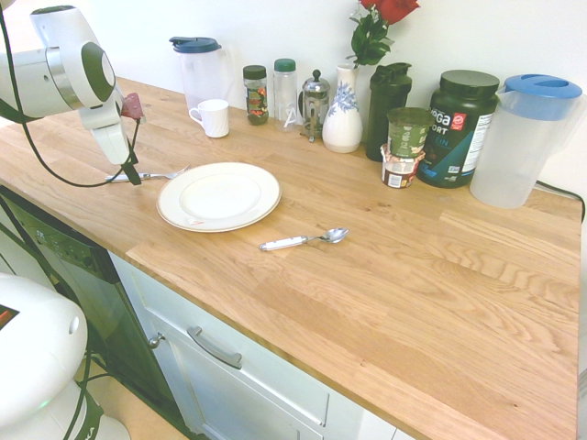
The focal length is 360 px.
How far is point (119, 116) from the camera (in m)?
0.664
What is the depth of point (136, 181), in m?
0.798
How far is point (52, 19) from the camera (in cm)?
56.1
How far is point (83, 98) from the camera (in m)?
0.570
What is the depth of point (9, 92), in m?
0.528
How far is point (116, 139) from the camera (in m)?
0.672
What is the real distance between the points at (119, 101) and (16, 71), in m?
0.177
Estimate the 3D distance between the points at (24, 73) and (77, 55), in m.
0.078
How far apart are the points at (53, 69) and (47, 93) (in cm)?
3.7
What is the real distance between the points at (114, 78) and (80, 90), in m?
0.078
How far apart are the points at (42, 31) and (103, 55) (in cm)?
9.7
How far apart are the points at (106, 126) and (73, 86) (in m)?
0.112
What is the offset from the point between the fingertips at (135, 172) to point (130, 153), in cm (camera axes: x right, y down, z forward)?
-1.4, -4.6, 0.7
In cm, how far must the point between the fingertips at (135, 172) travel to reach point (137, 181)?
5.0
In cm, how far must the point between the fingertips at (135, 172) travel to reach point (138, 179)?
5.3
